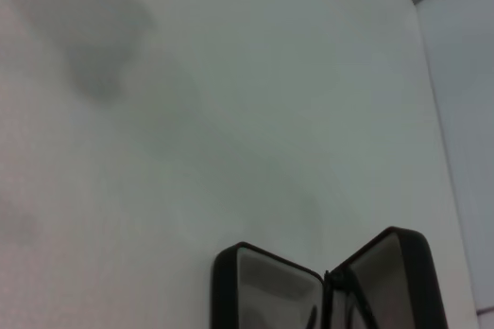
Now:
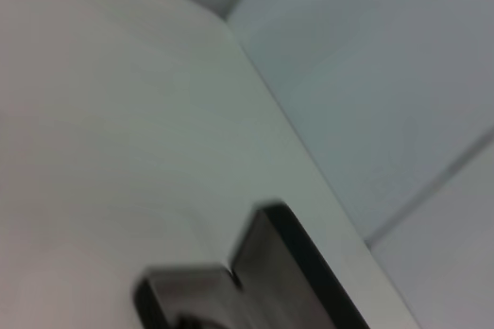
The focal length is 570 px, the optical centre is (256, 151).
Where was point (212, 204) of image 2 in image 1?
[331, 195]
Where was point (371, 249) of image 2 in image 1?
[480, 317]
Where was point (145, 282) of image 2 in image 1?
[233, 251]
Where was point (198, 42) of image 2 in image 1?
[380, 18]
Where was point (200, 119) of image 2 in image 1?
[352, 99]
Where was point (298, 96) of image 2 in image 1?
[464, 117]
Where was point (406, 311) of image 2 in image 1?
out of view
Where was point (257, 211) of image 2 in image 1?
[389, 231]
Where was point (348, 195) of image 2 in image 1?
[478, 247]
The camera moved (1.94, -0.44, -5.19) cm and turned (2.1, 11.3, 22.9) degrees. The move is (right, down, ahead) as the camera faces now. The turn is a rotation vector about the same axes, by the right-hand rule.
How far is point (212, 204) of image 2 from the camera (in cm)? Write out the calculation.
In image 1: (331, 195)
Lens distortion: small
With the camera's turn undone = (331, 195) rotated by (-2.1, -11.3, -22.9) degrees = (236, 205)
Disparity in x = 236 − 212 = 24 px
Pixels from centre = 236 − 256 = -20 px
Depth = (focal length × move right − pixels from centre × move ahead) ÷ disparity = (570 × 1.94 − (-20) × (-5.19)) ÷ 24 = (1105.8 − 103.8) ÷ 24 = 1002 ÷ 24 = 41.8 cm
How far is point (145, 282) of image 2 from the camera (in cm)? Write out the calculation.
In image 1: (233, 251)
Lens distortion: small
With the camera's turn undone = (233, 251) rotated by (-2.1, -11.3, -22.9) degrees = (167, 298)
Disparity in x = 167 − 145 = 22 px
Pixels from centre = 167 − 256 = -89 px
Depth = (focal length × move right − pixels from centre × move ahead) ÷ disparity = (570 × 1.94 − (-89) × (-5.19)) ÷ 22 = (1105.8 − 461.91) ÷ 22 = 643.89 ÷ 22 = 29.3 cm
